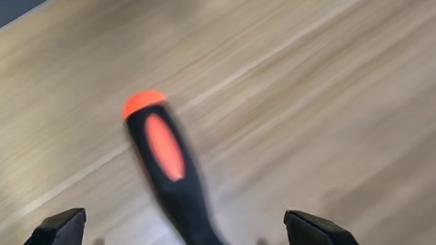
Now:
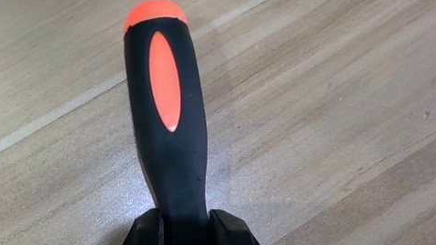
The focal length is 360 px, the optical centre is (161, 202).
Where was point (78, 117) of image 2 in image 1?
[116, 164]
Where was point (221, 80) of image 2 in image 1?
[219, 131]
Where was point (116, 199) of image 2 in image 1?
[146, 222]
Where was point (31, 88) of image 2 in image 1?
[80, 145]
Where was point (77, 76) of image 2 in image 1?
[113, 134]
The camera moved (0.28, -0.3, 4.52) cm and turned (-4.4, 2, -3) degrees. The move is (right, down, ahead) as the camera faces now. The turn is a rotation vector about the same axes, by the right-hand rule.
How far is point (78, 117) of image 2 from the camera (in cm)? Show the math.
Match in image 1: (116, 164)
Lens distortion: small
Corrected for the turn = (116, 164) rotated by (4.4, -2, 3) degrees = (105, 133)
Shift in x = 105 − 78 = 27 px
Pixels from centre = 105 − 161 = -56 px
Depth = (focal length × move right − pixels from centre × move ahead) ÷ shift = (360 × 0.28 − (-56) × 4.52) ÷ 27 = (100.8 − (-253.12)) ÷ 27 = 353.92 ÷ 27 = 13.1 cm
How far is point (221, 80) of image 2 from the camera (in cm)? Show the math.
Match in image 1: (219, 131)
Lens distortion: small
Corrected for the turn = (219, 131) rotated by (4.4, -2, 3) degrees = (212, 105)
Shift in y = 105 − 80 = 25 px
Pixels from centre = 105 − 202 = -97 px
Depth = (focal length × move down − pixels from centre × move ahead) ÷ shift = (360 × (-0.3) − (-97) × 4.52) ÷ 25 = (-108 − (-438.44)) ÷ 25 = 330.44 ÷ 25 = 13.2 cm
